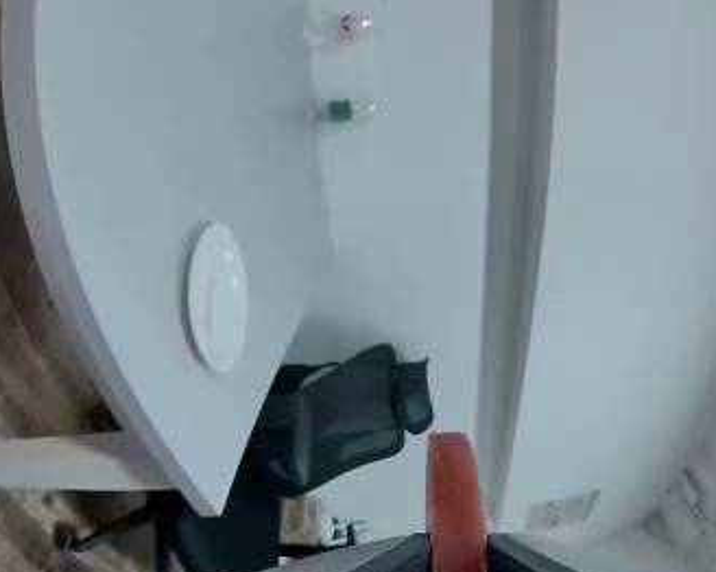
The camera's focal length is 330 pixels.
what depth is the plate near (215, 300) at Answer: 38.4 centimeters
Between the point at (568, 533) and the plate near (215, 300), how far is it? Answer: 287.1 centimeters
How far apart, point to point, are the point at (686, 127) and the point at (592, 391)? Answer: 118.9 centimeters
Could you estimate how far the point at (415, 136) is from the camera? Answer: 107.4 centimeters
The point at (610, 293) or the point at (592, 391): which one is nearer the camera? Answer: The point at (610, 293)
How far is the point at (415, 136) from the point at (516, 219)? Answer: 45.7 centimeters
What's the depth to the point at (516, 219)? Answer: 113.7 centimeters
